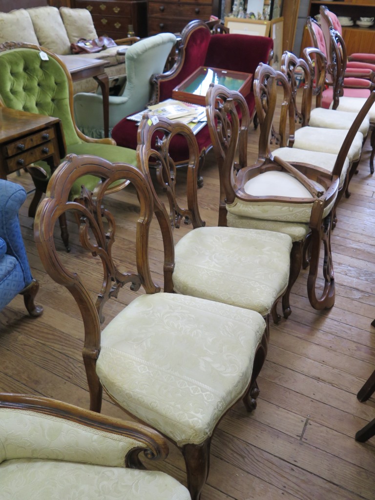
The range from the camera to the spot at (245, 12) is 5.08 metres.
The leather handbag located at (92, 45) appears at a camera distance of 4.94 metres.
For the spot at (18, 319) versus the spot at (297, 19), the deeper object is the spot at (297, 19).
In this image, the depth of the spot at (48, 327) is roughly 2.69 metres.
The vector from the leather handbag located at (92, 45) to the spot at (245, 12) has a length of 1.26 metres.
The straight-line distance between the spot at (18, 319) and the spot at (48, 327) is 0.15 metres.
